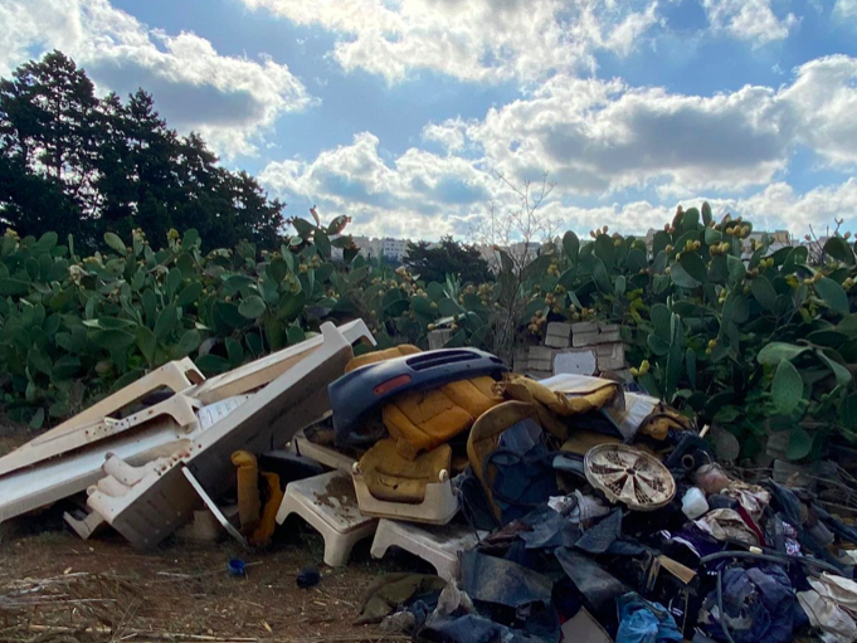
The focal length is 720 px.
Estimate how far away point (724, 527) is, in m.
3.139
